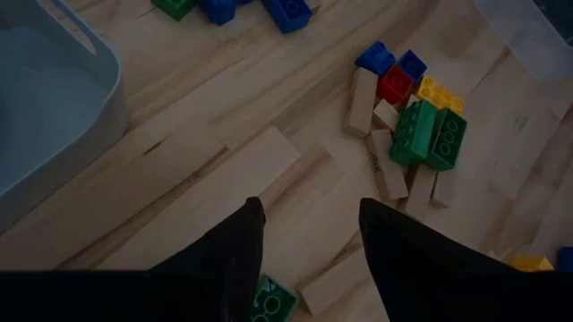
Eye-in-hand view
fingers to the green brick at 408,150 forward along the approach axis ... 6.8 inches
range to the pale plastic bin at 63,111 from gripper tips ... 9.2 inches
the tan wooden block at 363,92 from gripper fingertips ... 9.4 inches
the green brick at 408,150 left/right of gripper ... right
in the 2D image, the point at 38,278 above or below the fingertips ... below
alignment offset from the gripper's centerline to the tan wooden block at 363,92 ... right: 2.8 inches; up: 0.8 inches
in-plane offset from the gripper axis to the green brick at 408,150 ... right: 4.2 inches; down: 1.1 inches
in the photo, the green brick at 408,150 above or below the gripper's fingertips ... above
